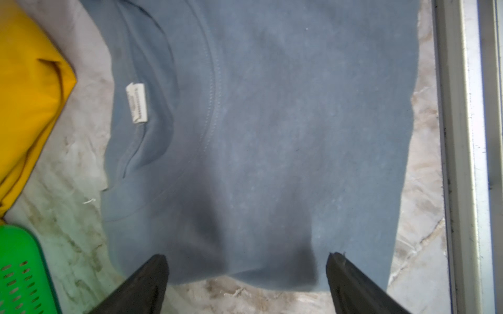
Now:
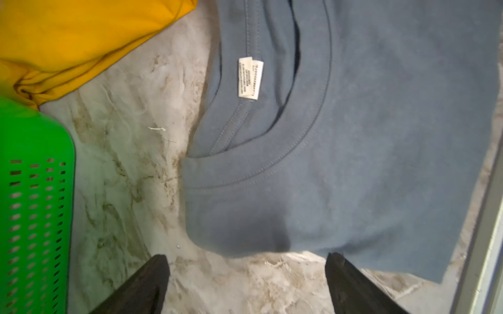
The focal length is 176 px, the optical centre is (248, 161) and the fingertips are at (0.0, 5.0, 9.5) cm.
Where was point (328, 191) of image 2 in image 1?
[227, 212]
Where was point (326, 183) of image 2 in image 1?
[223, 204]
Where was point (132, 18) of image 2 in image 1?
[25, 118]
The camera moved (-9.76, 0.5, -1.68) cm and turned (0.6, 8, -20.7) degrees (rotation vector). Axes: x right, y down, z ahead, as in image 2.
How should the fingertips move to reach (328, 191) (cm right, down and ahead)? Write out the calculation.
In image 1: (227, 212)
Lens distortion: small
Without the rotation = (227, 212) rotated by (-0.6, -8, 20.7) degrees = (184, 200)
Parallax in x = 184 − 328 = -144 px
Pixels from centre = 184 − 248 = -64 px
Depth = (focal length × move right − pixels from centre × move ahead) / parallax = (176 × (-9.76) − (-64) × (-1.68)) / (-144) = (-1717.76 − 107.52) / (-144) = -1825.28 / (-144) = 12.7 cm
Right of the camera ≈ 5.8 cm
Down from the camera ≈ 2.0 cm
Offset = (right, down, depth) − fingertips = (5.8, 2.0, 12.7) − (0.0, 5.0, 9.5) = (5.8, -3.0, 3.2) cm
Between the fingers? no
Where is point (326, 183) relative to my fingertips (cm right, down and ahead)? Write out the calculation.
In image 1: (223, 204)
Lens distortion: small
Without the rotation = (223, 204) rotated by (-0.6, -8, 20.7) degrees = (183, 191)
Parallax in x = 183 − 326 = -143 px
Pixels from centre = 183 − 248 = -65 px
Depth = (focal length × move right − pixels from centre × move ahead) / parallax = (176 × (-9.76) − (-65) × (-1.68)) / (-143) = (-1717.76 − 109.2) / (-143) = -1826.96 / (-143) = 12.8 cm
Right of the camera = (x − centre x) × depth / focal length = (326 − 248) × 12.8 / 176 = 5.7 cm
Down from the camera = (y − centre y) × depth / focal length = (183 − 161) × 12.8 / 176 = 1.6 cm
Offset = (right, down, depth) − fingertips = (5.7, 1.6, 12.8) − (0.0, 5.0, 9.5) = (5.7, -3.4, 3.3) cm
Between the fingers? no
